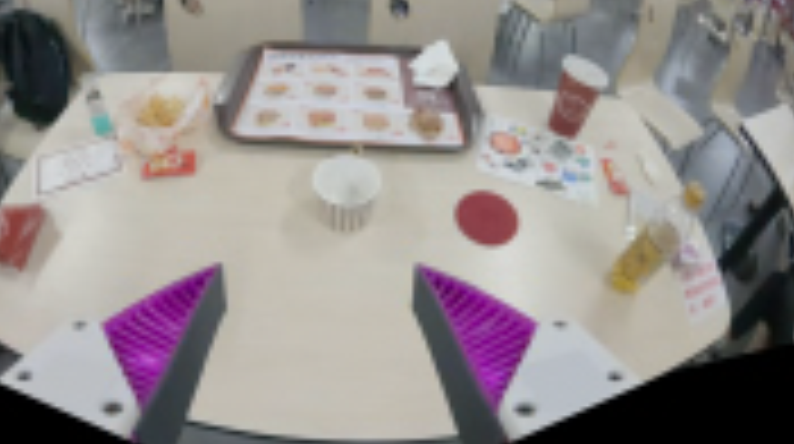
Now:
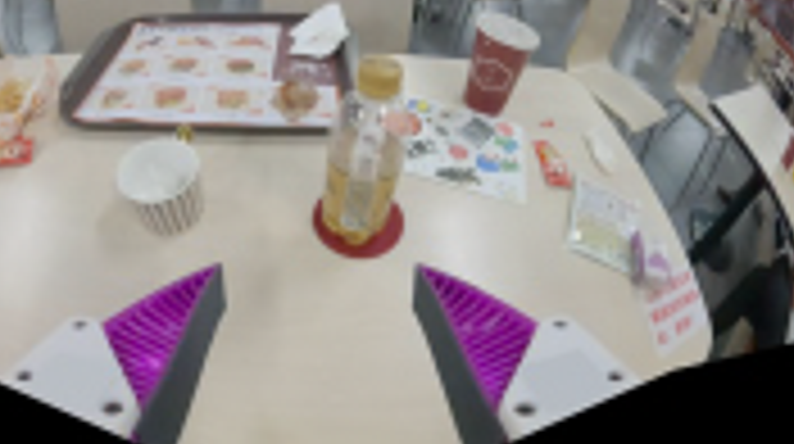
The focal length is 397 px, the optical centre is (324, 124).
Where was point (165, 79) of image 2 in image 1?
[312, 102]
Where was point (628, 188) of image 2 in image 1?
[669, 195]
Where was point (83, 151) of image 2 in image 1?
[251, 163]
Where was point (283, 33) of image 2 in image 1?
[403, 65]
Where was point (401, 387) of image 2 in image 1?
hidden
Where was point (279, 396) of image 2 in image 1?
hidden
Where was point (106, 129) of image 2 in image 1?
[264, 144]
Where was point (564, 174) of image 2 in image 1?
[623, 185]
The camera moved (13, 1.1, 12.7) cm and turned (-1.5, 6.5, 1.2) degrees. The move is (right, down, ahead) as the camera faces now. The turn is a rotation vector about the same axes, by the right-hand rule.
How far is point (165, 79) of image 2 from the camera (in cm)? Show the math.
In image 1: (312, 102)
Lens distortion: too large to triangulate
Depth ≈ 53.3 cm
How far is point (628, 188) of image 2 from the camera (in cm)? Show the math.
In image 1: (669, 195)
Lens distortion: too large to triangulate
Depth ≈ 43.0 cm
